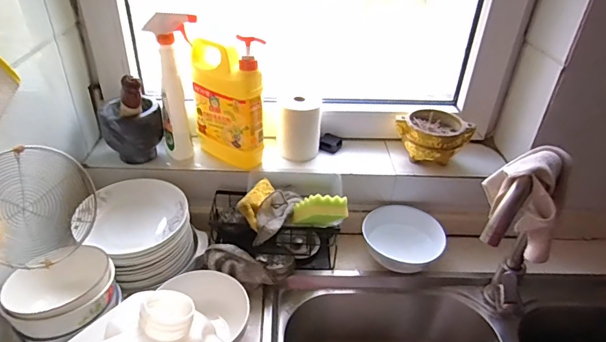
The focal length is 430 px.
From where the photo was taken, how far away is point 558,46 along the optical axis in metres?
0.702

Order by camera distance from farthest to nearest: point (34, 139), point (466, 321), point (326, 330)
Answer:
point (326, 330)
point (466, 321)
point (34, 139)

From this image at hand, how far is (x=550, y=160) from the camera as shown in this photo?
20.35 inches

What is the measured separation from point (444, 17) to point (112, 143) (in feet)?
2.166

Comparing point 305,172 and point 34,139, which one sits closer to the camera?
point 34,139

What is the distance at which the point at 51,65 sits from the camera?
69.1 cm

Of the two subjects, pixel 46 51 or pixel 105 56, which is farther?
pixel 105 56

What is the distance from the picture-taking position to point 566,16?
0.687m

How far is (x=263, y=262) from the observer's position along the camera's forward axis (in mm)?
738

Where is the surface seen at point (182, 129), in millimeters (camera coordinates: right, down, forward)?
(-222, -76, 789)

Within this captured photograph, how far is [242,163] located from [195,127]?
4.81 inches

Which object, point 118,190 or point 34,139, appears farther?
point 118,190

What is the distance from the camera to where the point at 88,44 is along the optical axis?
79.1cm

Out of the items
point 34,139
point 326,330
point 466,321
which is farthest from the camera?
point 326,330

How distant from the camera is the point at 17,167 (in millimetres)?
478

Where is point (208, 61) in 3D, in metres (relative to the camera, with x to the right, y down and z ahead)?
(-0.164, -0.190, 0.749)

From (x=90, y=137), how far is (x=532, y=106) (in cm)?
82.0

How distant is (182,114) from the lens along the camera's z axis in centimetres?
78.0

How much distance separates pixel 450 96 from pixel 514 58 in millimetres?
156

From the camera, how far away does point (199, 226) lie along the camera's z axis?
79.1 centimetres

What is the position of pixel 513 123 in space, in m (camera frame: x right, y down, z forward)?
(0.405, -0.091, 0.827)

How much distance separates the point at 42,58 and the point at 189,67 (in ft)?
0.735

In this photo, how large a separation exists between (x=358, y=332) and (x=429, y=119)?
44.4 cm
